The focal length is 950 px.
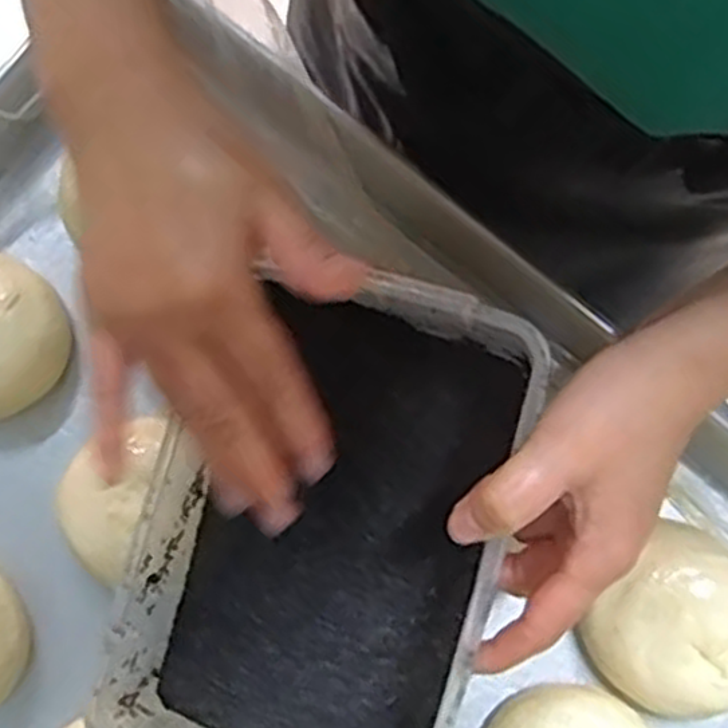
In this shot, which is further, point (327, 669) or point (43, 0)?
point (327, 669)

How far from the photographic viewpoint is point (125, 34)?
32.8 cm

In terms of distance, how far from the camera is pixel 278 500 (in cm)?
35.2

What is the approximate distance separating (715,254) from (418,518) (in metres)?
0.30

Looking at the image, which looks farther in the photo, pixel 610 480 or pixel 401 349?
pixel 401 349

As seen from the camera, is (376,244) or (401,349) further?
(376,244)

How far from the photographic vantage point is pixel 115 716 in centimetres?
37.8

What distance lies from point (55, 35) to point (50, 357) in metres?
0.18

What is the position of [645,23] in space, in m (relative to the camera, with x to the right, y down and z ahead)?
(0.077, -0.093, 0.263)

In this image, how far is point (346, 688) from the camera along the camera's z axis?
0.39 metres

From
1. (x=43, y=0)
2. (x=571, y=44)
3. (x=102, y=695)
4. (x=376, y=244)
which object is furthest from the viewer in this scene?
(x=376, y=244)

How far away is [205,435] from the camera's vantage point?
0.34m

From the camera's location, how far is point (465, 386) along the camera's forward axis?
401mm

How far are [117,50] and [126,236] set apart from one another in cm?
6.7

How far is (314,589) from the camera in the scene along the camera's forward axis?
15.73 inches

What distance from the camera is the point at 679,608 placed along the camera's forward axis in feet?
1.49

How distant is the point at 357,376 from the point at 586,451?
112mm

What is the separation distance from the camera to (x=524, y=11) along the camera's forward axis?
29.8cm

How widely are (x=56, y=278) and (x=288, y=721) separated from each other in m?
0.27

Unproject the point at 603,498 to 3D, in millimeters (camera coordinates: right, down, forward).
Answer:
(85, 48, 340)

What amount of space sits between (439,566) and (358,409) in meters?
0.07

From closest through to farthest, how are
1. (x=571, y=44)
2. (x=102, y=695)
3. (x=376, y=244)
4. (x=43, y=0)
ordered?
(x=571, y=44), (x=43, y=0), (x=102, y=695), (x=376, y=244)

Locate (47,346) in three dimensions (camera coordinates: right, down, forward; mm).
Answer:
(-158, -9, 467)
